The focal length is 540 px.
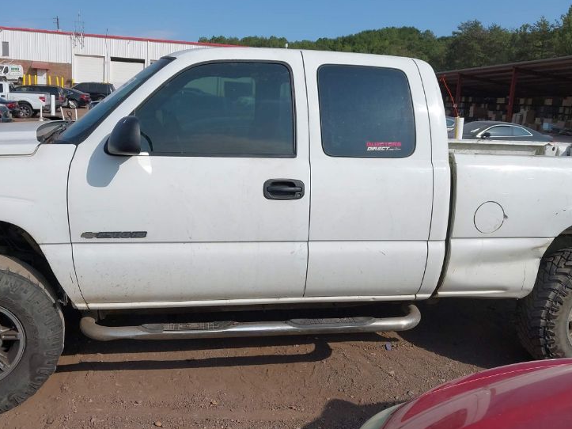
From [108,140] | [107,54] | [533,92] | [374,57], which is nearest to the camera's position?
[108,140]

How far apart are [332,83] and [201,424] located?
7.22 ft

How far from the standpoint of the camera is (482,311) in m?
5.04

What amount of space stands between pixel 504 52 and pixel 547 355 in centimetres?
5968

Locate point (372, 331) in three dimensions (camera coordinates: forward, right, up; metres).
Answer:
(3.52, 0.56, -0.76)

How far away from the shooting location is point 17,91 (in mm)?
28787

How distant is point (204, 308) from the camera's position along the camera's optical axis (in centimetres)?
350

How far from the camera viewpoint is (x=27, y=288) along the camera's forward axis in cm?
310

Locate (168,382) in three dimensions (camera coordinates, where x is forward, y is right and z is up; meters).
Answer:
(3.58, -0.77, -1.11)

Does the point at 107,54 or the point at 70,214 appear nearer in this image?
the point at 70,214

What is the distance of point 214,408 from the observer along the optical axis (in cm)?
332

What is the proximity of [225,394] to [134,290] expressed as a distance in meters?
0.90

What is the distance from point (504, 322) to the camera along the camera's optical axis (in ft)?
15.8

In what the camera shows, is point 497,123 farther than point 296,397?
Yes

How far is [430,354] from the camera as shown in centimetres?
411

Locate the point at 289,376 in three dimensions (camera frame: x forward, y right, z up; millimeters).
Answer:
(3739, 22, -1114)

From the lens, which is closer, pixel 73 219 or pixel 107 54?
pixel 73 219

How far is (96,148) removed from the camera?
3073 mm

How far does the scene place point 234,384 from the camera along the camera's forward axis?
3.60 m

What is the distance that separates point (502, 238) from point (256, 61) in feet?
6.43

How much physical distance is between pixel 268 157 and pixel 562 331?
2376 mm

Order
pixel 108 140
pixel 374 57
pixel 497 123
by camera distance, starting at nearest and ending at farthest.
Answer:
1. pixel 108 140
2. pixel 374 57
3. pixel 497 123

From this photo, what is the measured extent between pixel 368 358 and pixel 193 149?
2.03m
